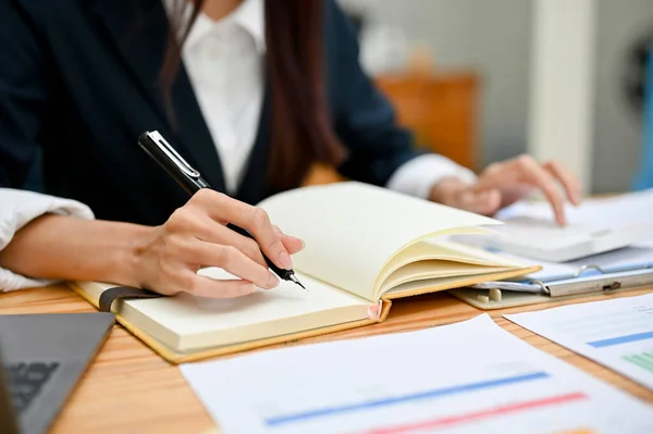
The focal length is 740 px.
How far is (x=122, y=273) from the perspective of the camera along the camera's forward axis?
2.14ft

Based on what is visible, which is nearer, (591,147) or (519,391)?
(519,391)

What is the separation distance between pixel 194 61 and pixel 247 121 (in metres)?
0.12

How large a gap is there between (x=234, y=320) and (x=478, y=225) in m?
0.25

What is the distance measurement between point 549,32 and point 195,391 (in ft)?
8.45

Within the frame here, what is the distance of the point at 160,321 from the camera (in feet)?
1.81

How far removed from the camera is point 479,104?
12.4 feet

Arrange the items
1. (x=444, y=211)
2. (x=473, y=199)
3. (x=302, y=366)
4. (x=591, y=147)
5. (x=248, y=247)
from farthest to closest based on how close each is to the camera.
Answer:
(x=591, y=147) → (x=473, y=199) → (x=444, y=211) → (x=248, y=247) → (x=302, y=366)

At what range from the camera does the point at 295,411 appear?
0.43 m

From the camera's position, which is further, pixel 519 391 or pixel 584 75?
pixel 584 75

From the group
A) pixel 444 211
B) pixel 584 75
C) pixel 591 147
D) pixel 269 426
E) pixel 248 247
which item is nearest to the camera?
pixel 269 426

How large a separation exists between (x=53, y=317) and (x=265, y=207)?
0.94 feet

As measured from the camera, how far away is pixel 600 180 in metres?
3.46

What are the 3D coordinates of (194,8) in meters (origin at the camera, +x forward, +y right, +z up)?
(0.97, -0.17, 0.27)

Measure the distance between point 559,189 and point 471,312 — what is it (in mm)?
384

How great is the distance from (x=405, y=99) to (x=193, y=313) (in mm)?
2910

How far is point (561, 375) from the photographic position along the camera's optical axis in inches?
19.2

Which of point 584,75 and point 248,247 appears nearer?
point 248,247

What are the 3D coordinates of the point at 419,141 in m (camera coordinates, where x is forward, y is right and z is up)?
(3.48, 0.44, 0.35)

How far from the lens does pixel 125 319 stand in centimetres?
61

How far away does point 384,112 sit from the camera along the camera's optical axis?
4.31 feet

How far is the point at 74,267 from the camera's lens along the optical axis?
69 cm

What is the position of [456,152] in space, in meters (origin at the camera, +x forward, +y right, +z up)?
(3.54, 0.62, 0.31)
